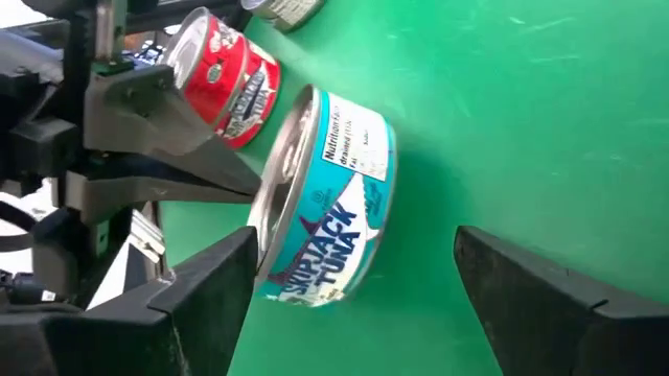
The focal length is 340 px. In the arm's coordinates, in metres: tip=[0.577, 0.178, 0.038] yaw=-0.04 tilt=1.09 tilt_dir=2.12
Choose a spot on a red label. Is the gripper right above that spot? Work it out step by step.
Red label: at (225, 77)
Spot straight below the gripper: (428, 265)
Offset right in the image ≈ -0.098 m
Offset up in the image ≈ 0.132 m
Image right, in the arm's axes = (cos(yaw), sin(yaw)) = (cos(-0.04), sin(-0.04)) = (0.999, -0.040)
Image up, in the arm's axes = (-sin(yaw), cos(yaw)) = (0.040, 0.999)
Move = offset right * image right + offset up * image up = -0.098 * (0.999, -0.040) + 0.132 * (0.040, 0.999) = (-0.093, 0.136) m
Goal = tip + move = (0.577, 0.178) + (-0.093, 0.136) = (0.484, 0.314) m
Length of the move = sqrt((-0.093)^2 + 0.136^2) = 0.165 m
Lined up (within 0.02 m)? 0.165 >= 0.02, so no
